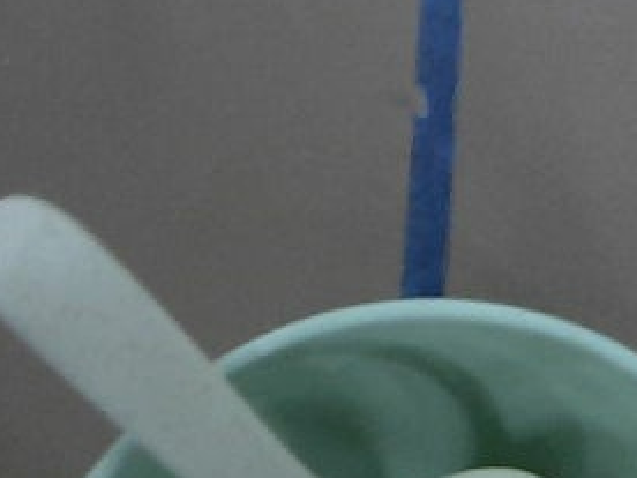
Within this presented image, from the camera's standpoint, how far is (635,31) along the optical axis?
23.6cm

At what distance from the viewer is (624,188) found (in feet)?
0.759

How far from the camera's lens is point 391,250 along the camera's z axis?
0.233m

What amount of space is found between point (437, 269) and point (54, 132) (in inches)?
3.56

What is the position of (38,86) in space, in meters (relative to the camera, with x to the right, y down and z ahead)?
(-0.063, -0.035, 0.244)

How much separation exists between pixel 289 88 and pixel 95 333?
0.089 meters

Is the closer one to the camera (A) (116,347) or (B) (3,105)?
(A) (116,347)

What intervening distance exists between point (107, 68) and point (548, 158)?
101 mm

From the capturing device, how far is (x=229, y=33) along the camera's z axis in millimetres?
242

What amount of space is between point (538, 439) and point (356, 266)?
55mm

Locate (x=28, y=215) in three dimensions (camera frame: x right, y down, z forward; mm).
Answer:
(-46, -4, 173)

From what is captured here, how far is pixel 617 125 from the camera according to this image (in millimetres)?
233

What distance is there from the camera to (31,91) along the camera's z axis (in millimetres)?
244

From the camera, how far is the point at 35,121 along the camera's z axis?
24.3cm

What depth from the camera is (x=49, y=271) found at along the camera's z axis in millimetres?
169

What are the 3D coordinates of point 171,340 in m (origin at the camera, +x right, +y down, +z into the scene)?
(-0.023, 0.016, 0.171)

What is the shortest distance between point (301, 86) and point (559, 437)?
95mm

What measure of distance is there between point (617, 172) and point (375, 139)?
0.054 metres

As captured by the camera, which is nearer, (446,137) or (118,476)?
(118,476)

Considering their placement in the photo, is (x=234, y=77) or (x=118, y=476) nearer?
(x=118, y=476)

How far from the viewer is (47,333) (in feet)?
0.557
